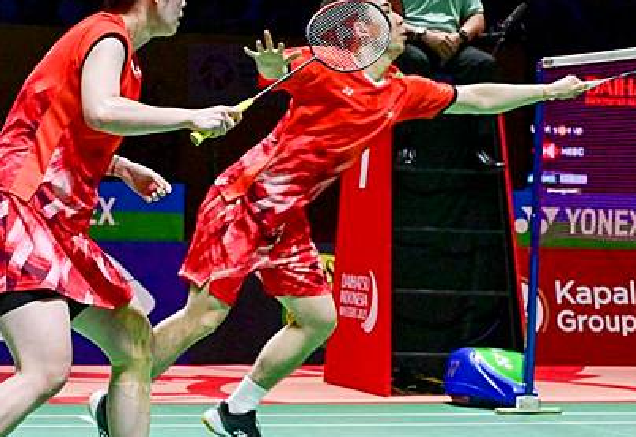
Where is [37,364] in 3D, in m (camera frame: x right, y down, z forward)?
(-0.80, 0.41, 4.86)

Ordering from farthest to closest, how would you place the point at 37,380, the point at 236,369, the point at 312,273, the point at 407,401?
the point at 236,369 → the point at 407,401 → the point at 312,273 → the point at 37,380

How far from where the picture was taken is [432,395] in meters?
10.3

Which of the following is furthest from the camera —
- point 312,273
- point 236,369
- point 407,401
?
point 236,369

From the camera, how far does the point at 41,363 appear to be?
486cm

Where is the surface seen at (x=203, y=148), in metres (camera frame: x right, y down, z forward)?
(-1.02, -0.63, 15.28)

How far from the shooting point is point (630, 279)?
12.5 m

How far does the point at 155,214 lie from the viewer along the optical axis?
12.4 meters

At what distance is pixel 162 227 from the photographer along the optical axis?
40.8 feet

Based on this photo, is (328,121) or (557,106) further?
(557,106)

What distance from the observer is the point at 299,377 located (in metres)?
11.5

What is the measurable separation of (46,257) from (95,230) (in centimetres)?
733

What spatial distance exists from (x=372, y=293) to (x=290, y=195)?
3.19m

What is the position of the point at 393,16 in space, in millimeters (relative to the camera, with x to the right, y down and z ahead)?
(312, -838, 7100)

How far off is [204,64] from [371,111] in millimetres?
7889

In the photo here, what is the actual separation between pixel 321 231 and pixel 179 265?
146 inches

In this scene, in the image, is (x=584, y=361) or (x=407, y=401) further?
(x=584, y=361)

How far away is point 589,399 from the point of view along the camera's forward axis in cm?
1013

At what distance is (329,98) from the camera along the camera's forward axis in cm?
730

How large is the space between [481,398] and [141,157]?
6.21 meters

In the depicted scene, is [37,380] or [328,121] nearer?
[37,380]

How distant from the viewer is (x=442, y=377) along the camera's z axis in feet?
34.4

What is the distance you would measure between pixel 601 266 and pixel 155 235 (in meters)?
3.25
